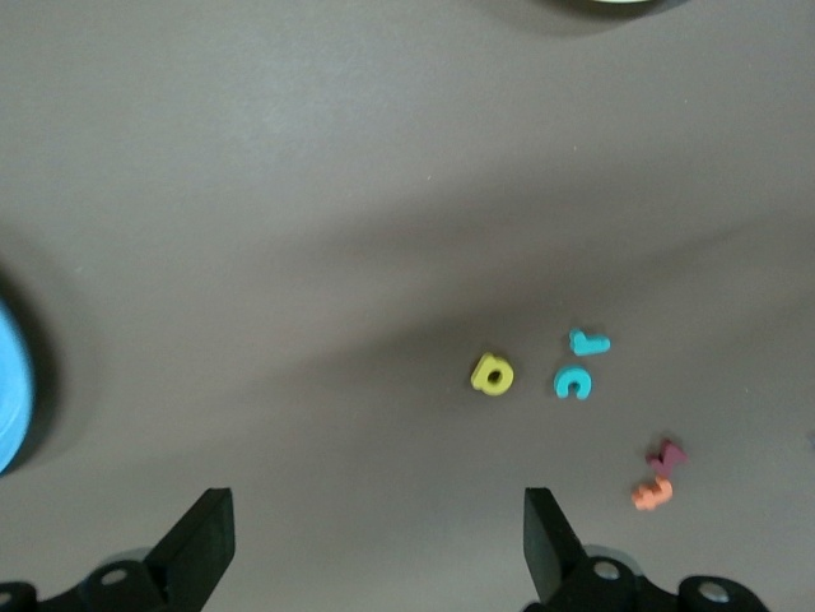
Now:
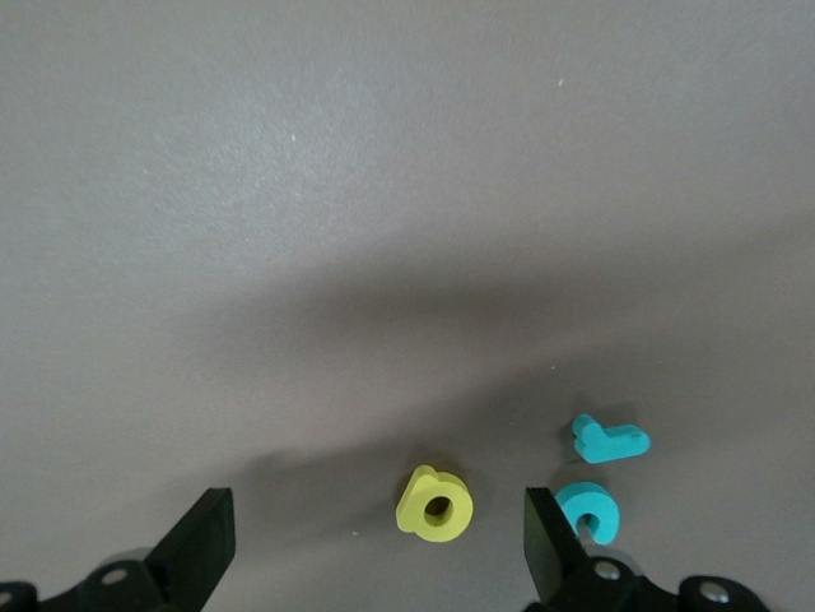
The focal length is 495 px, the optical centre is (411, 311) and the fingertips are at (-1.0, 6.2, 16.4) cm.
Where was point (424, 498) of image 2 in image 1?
[487, 371]
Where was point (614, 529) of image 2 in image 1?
[588, 389]
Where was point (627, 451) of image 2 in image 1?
[598, 349]
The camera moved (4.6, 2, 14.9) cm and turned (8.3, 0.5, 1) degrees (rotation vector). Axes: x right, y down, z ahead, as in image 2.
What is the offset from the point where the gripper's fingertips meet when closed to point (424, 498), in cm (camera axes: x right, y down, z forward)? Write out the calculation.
Match in image 1: (487, 371)
Lens distortion: small
With the camera's turn undone = (487, 371) rotated by (-8.3, -0.5, -1) degrees = (486, 444)
Disparity in x = 486 - 424 = 62 px
Pixels from centre = 486 - 411 = 75 px
Depth = (focal length × move right - pixels from centre × move ahead) / disparity = (495 × 4.6 - 75 × 14.9) / 62 = (2277 - 1117.5) / 62 = 1159.5 / 62 = 18.7 cm
Right of the camera = (x - centre x) × depth / focal length = (424 - 411) × 18.7 / 495 = 0.5 cm
Down from the camera = (y - centre y) × depth / focal length = (498 - 311) × 18.7 / 495 = 7.1 cm
From the fingertips = (right, down, depth) - fingertips = (0.5, 7.1, 18.7) - (-1.0, 6.2, 16.4) = (1.5, 0.9, 2.3) cm
Between the fingers? no
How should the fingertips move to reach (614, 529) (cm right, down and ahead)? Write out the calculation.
Match in image 1: (588, 389)
Lens distortion: small
With the camera's turn undone = (588, 389) rotated by (-8.3, -0.5, -1) degrees = (591, 461)
Disparity in y = 461 - 529 = -68 px
Pixels from centre = 461 - 311 = 150 px
Depth = (focal length × move down - pixels from centre × move ahead) / disparity = (495 × 2 - 150 × 14.9) / (-68) = (990 - 2235) / (-68) = -1245 / (-68) = 18.3 cm
Right of the camera = (x - centre x) × depth / focal length = (614 - 411) × 18.3 / 495 = 7.5 cm
Down from the camera = (y - centre y) × depth / focal length = (529 - 311) × 18.3 / 495 = 8.1 cm
From the fingertips = (right, down, depth) - fingertips = (7.5, 8.1, 18.3) - (-1.0, 6.2, 16.4) = (8.5, 1.9, 1.9) cm
Between the fingers? no
